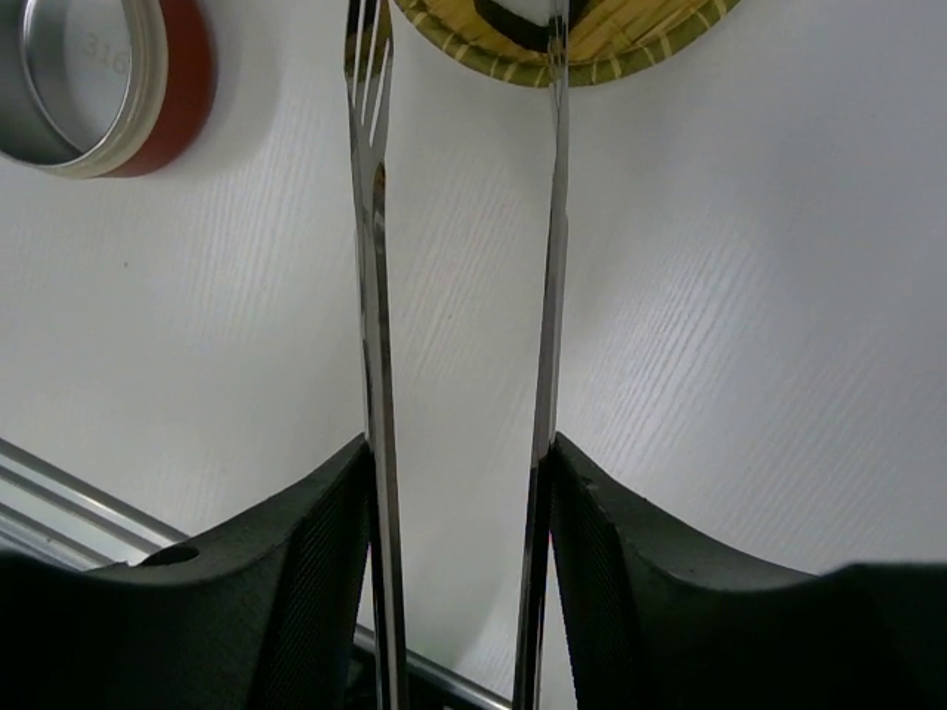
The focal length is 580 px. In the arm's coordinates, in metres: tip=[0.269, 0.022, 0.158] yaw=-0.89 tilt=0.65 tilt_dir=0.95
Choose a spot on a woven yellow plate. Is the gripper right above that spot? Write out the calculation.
Woven yellow plate: pixel (619, 37)
Spot straight below the gripper: (522, 328)
Error right in the image ≈ 0.037 m
Error up in the image ≈ 0.125 m
Image right, in the arm's axes = (cos(yaw), sin(yaw)) = (cos(-0.89), sin(-0.89)) = (0.629, -0.777)
Image up, in the arm's axes = (-sin(yaw), cos(yaw)) = (0.777, 0.629)
Move = error right × image right + error up × image up = 0.037 × (0.629, -0.777) + 0.125 × (0.777, 0.629) = (0.120, 0.050) m
Goal = tip + move = (0.269, 0.022) + (0.120, 0.050) = (0.389, 0.072) m
Distance to move = √(0.120² + 0.050²) = 0.130 m
Lined up (within 0.02 m)? 0.130 ≥ 0.02, so no
